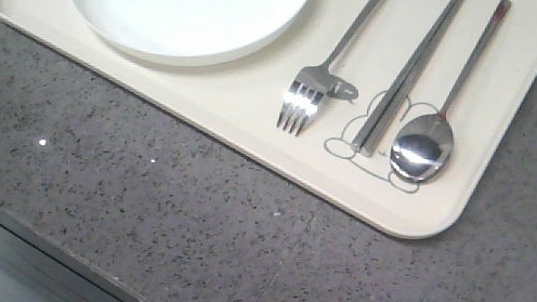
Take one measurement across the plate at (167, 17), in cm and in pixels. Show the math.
Actual span ≈ 14.6 cm
Edge pixels: (84, 18), (293, 18)
Apparent span = 293 − 84 = 209 px
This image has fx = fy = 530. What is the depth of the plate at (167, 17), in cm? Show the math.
Distance = focal length × actual span ÷ apparent span = 530 × 14.6 ÷ 209 = 37.0 cm
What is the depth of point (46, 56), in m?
0.379
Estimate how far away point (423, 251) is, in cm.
32.0
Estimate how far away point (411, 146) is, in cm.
34.0
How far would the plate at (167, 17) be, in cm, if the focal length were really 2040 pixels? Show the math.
Distance = focal length × actual span ÷ apparent span = 2040 × 14.6 ÷ 209 = 142.5 cm
